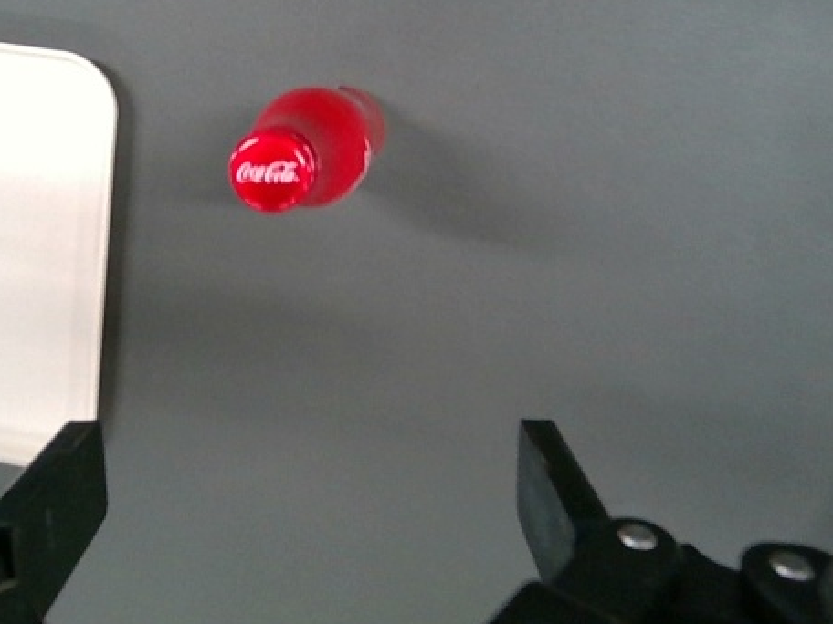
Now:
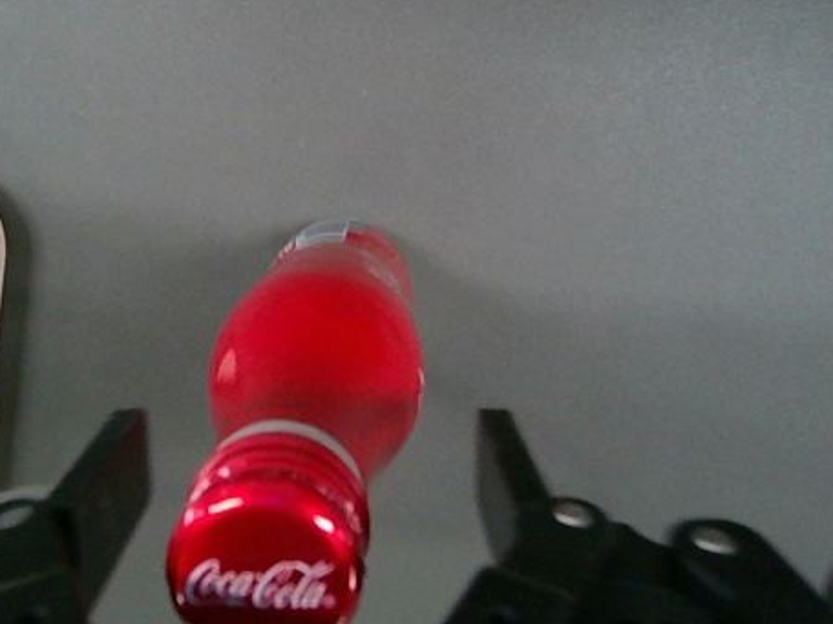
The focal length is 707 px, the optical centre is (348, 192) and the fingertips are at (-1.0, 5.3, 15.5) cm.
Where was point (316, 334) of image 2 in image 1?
[305, 112]
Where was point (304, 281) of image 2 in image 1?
[305, 94]
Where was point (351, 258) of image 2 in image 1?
[336, 94]
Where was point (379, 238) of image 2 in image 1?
[361, 93]
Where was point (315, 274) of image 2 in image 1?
[311, 94]
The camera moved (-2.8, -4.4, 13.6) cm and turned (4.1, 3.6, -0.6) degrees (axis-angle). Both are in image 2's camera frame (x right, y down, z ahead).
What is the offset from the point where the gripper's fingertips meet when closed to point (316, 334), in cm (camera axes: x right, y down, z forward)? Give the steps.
Same point in image 1: (305, 112)
Lens distortion: small
With the camera's turn undone = (305, 112) rotated by (-4.1, -3.6, 0.6) degrees = (261, 162)
Parallax in y = 162 - 334 = -172 px
Pixels from centre = 162 - 192 = -30 px
Depth = (focal length * move down - pixels from centre * move ahead) / parallax = (707 * (-4.4) - (-30) * 13.6) / (-172) = (-3110.8 - (-408)) / (-172) = -2702.8 / (-172) = 15.7 cm
Right of the camera = (x - centre x) * depth / focal length = (316 - 348) * 15.7 / 707 = -0.7 cm
Down from the camera = (y - centre y) * depth / focal length = (334 - 192) * 15.7 / 707 = 3.2 cm
From the fingertips = (right, down, depth) - fingertips = (-0.7, 3.2, 15.7) - (-1.0, 5.3, 15.5) = (0.3, -2.1, 0.2) cm
If I closed now, would that point be between the fingertips? no
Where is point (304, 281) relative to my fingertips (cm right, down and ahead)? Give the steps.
Same point in image 1: (305, 94)
Lens distortion: small
With the camera's turn undone = (305, 94) rotated by (-4.1, -3.6, 0.6) degrees = (261, 144)
Parallax in y = 144 - 281 = -137 px
Pixels from centre = 144 - 192 = -48 px
Depth = (focal length * move down - pixels from centre * move ahead) / parallax = (707 * (-4.4) - (-48) * 13.6) / (-137) = (-3110.8 - (-652.8)) / (-137) = -2458 / (-137) = 17.9 cm
Right of the camera = (x - centre x) * depth / focal length = (304 - 348) * 17.9 / 707 = -1.1 cm
Down from the camera = (y - centre y) * depth / focal length = (281 - 192) * 17.9 / 707 = 2.3 cm
From the fingertips = (right, down, depth) - fingertips = (-1.1, 2.3, 17.9) - (-1.0, 5.3, 15.5) = (-0.1, -3.0, 2.4) cm
If I closed now, would that point be between the fingertips? no
